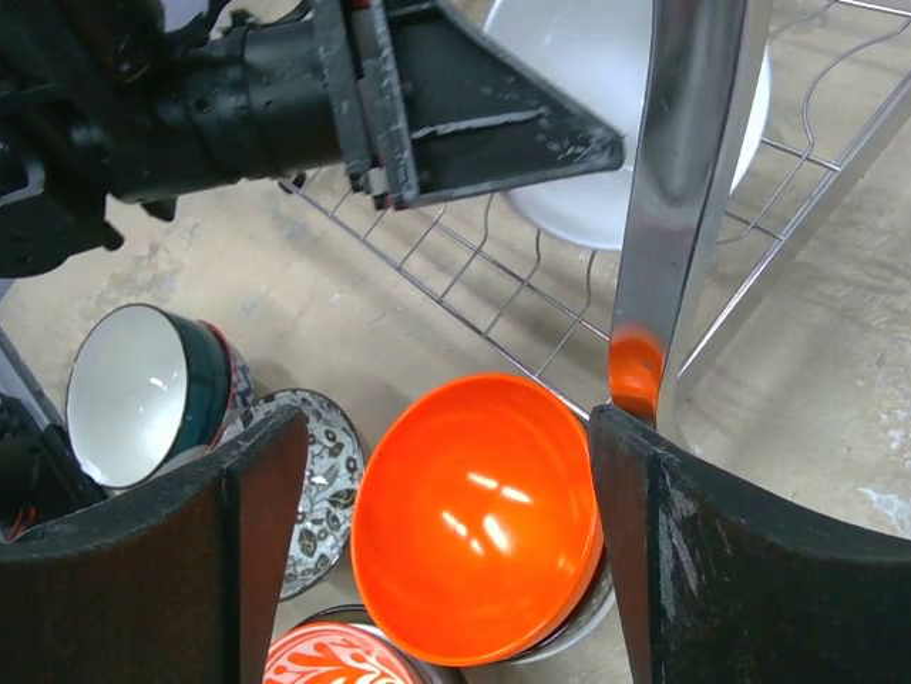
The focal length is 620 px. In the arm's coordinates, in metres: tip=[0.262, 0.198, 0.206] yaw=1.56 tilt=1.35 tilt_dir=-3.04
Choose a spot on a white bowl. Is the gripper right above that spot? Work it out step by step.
White bowl: at (582, 42)
Spot straight below the gripper: (578, 495)
Error right in the picture ≈ 0.033 m
Error up in the picture ≈ 0.167 m
Picture right, in the arm's axes = (cos(yaw), sin(yaw)) = (cos(1.56), sin(1.56)) = (0.011, 1.000)
Picture up, in the arm's axes = (-sin(yaw), cos(yaw)) = (-1.000, 0.011)
Move = error right × picture right + error up × picture up = 0.033 × (0.011, 1.000) + 0.167 × (-1.000, 0.011) = (-0.167, 0.035) m
New position = tip + move = (0.262, 0.198) + (-0.167, 0.035) = (0.095, 0.233) m
Length of the move = √((-0.167)² + 0.035²) = 0.171 m
Lined up (within 0.02 m)? 0.171 ≥ 0.02, so no
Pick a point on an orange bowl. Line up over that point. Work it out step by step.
Orange bowl: at (478, 530)
Spot straight below the gripper: (578, 495)
Error right in the picture ≈ -0.049 m
Error up in the picture ≈ -0.008 m
Picture right, in the arm's axes = (cos(yaw), sin(yaw)) = (cos(1.56), sin(1.56)) = (0.011, 1.000)
Picture up, in the arm's axes = (-sin(yaw), cos(yaw)) = (-1.000, 0.011)
Move = error right × picture right + error up × picture up = -0.049 × (0.011, 1.000) + (-0.008) × (-1.000, 0.011) = (0.007, -0.049) m
New position = tip + move = (0.262, 0.198) + (0.007, -0.049) = (0.269, 0.149) m
Length of the move = √(0.007² + (-0.049)²) = 0.049 m
Lined up to begin with (within 0.02 m)? 0.049 ≥ 0.02, so no
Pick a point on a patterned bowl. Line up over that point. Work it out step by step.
Patterned bowl: at (335, 466)
Spot straight below the gripper: (578, 495)
Error right in the picture ≈ -0.152 m
Error up in the picture ≈ 0.039 m
Picture right, in the arm's axes = (cos(yaw), sin(yaw)) = (cos(1.56), sin(1.56)) = (0.011, 1.000)
Picture up, in the arm's axes = (-sin(yaw), cos(yaw)) = (-1.000, 0.011)
Move = error right × picture right + error up × picture up = -0.152 × (0.011, 1.000) + 0.039 × (-1.000, 0.011) = (-0.041, -0.152) m
New position = tip + move = (0.262, 0.198) + (-0.041, -0.152) = (0.221, 0.046) m
Length of the move = √((-0.041)² + (-0.152)²) = 0.157 m
Lined up to begin with (within 0.02 m)? 0.157 ≥ 0.02, so no
